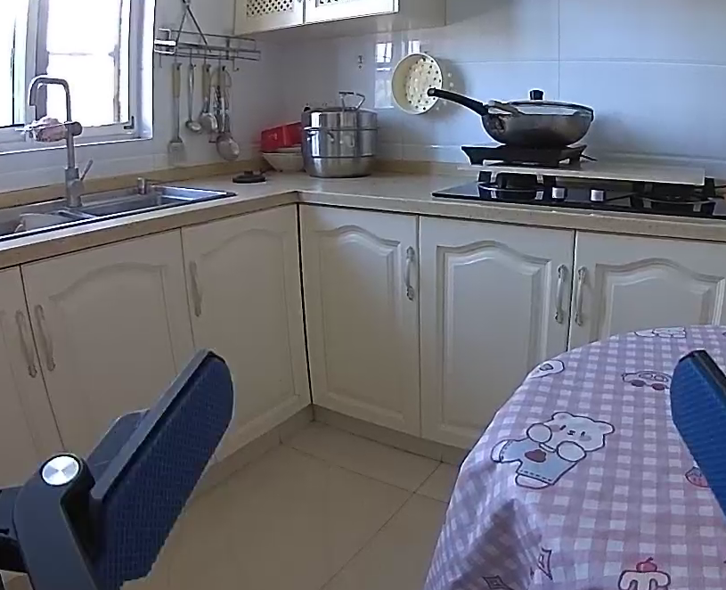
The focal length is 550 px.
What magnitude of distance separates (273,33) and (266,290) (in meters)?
1.04

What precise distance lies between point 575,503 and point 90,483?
1.343ft

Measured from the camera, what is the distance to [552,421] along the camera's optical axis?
53.2 cm

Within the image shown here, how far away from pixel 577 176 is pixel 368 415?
955 millimetres

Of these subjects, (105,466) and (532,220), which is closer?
(105,466)

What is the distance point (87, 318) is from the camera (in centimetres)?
109.8

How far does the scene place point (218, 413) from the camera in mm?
121

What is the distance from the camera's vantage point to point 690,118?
1.40m

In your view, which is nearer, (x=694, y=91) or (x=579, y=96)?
(x=694, y=91)

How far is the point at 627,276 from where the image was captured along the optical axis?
1132 mm

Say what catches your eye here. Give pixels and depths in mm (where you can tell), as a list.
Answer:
- pink checked cloth [674, 521]: 358 mm
- sink [91, 209]
- wok [536, 125]: 1366 mm

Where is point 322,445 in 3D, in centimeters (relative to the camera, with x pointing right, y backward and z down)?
(-13.7, -172.3, 48.2)

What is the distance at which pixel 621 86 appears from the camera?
150.1 cm

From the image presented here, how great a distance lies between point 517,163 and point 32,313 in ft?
4.03

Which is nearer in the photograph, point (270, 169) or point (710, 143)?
point (710, 143)

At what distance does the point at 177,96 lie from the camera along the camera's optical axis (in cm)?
182.4

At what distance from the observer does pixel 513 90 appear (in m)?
1.71

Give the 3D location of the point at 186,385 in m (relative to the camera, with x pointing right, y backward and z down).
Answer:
(-0.037, -0.109, 0.019)
